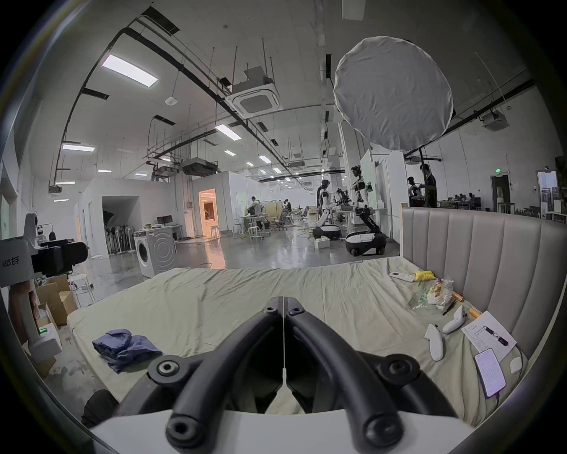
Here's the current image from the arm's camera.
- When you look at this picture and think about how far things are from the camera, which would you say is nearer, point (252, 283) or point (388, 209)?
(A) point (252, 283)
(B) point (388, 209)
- (A) point (252, 283)
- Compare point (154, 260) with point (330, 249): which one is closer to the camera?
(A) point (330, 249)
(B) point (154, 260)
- (B) point (154, 260)
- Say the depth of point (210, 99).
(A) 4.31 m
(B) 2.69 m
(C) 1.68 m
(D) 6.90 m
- (A) 4.31 m
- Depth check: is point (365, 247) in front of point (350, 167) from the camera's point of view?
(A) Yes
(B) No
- (A) Yes
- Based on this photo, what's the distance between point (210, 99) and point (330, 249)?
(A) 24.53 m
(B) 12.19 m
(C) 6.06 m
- (C) 6.06 m
